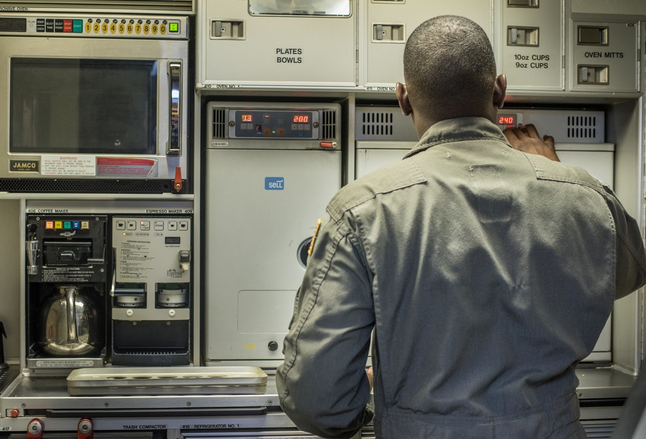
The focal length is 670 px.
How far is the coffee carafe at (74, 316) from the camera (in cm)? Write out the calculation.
Opposite edges: (70, 286), (70, 356)
Real span ≈ 27.8 cm
Span in pixels = 356 - 286 = 70 px
Distance = focal length · real span / span in pixels = 670 · 27.8 / 70 = 266.1 cm
